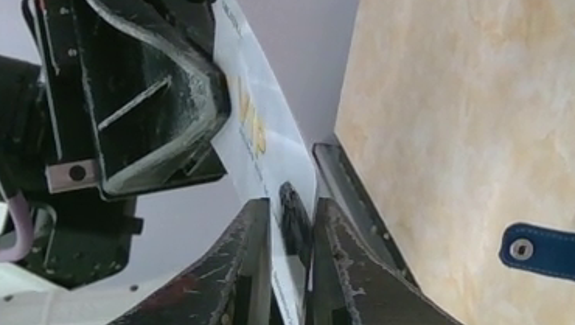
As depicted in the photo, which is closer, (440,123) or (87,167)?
(87,167)

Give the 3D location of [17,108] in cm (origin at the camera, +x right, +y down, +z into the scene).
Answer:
(-12.6, -2.6, 31.8)

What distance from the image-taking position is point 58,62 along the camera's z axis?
0.25m

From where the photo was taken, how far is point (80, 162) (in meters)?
0.25

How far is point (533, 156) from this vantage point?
0.35 meters

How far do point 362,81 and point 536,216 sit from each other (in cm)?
34.4

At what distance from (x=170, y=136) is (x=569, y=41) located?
0.21 meters

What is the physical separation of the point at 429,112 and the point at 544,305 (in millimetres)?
195

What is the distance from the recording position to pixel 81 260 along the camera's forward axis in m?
0.38

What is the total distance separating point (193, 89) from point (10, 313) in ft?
1.21

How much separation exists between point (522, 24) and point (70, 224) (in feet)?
0.89

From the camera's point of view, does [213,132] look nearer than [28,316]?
Yes

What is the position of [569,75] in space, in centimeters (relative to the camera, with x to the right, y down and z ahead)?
(14.0, -4.3, 32.6)

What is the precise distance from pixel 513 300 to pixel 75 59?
25.6 centimetres

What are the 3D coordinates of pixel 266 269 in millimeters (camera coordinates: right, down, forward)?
(-4, 20, 126)

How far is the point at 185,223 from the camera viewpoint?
858 millimetres

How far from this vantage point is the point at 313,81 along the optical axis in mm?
806

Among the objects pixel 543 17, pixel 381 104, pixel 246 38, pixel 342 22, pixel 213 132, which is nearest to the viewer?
pixel 246 38

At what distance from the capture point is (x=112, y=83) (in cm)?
25.1

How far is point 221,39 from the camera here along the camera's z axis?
7.28 inches

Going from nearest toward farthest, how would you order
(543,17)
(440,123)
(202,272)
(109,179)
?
(202,272) → (109,179) → (543,17) → (440,123)

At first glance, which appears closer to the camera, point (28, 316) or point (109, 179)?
point (109, 179)

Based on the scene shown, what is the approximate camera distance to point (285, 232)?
15.6cm
